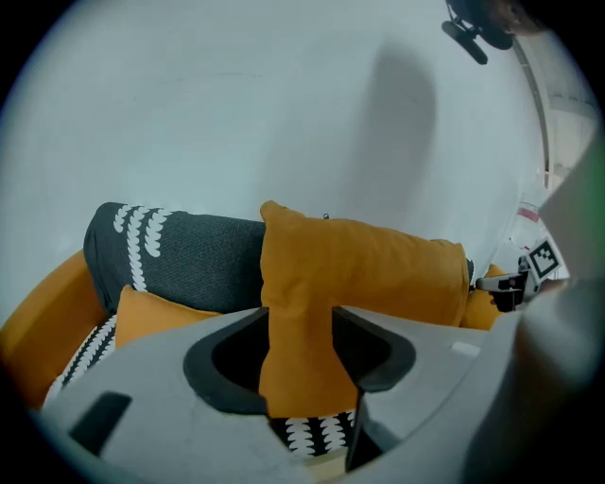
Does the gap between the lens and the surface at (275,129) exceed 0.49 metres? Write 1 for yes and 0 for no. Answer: 0
